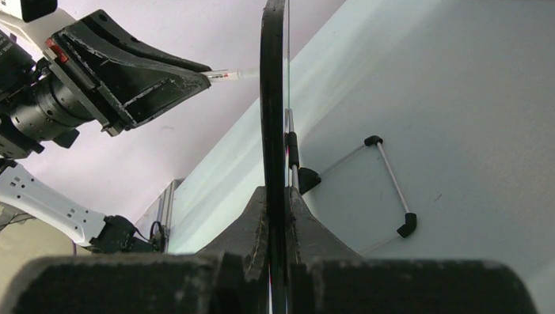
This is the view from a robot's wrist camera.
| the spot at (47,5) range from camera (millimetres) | 291 |
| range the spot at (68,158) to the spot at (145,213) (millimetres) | 267 |
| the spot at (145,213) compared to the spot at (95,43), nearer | spot at (95,43) |
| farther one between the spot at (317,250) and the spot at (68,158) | spot at (68,158) |
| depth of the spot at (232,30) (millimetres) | 869 |
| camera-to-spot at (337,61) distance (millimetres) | 674 |
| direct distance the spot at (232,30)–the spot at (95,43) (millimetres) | 625 |
